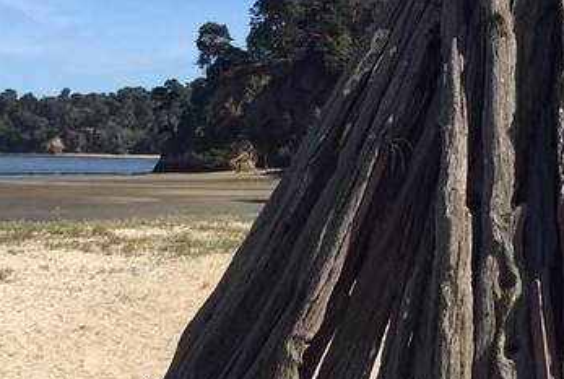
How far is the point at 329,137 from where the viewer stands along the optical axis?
504cm

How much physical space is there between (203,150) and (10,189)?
24683mm

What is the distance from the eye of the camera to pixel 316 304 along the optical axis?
14.8 feet

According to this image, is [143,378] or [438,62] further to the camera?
[143,378]

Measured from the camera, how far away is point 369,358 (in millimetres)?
4468

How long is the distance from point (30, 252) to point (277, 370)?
12768 millimetres

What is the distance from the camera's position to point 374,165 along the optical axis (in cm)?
458

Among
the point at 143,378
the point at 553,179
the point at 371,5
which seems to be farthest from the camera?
the point at 371,5

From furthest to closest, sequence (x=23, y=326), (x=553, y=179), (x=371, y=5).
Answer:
(x=371, y=5), (x=23, y=326), (x=553, y=179)

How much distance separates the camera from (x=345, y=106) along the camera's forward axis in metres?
5.04

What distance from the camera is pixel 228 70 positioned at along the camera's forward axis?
231 feet

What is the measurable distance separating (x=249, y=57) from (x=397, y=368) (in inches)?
2719

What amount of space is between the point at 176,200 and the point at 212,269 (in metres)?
21.5

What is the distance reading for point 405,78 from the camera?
4.73 m

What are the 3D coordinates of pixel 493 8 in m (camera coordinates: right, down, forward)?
(0.93, -0.80, 4.43)

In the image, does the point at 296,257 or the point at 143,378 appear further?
the point at 143,378

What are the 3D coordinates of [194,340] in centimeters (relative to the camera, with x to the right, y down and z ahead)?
(-45, 77, 527)

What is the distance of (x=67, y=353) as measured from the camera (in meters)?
10.1

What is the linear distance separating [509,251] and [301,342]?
1.02 m

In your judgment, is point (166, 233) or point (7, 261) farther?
point (166, 233)

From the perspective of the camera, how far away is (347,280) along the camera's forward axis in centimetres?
467

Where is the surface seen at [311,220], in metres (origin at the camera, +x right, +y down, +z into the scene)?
(0.14, 0.15, 4.83)

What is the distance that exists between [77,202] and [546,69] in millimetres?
31299
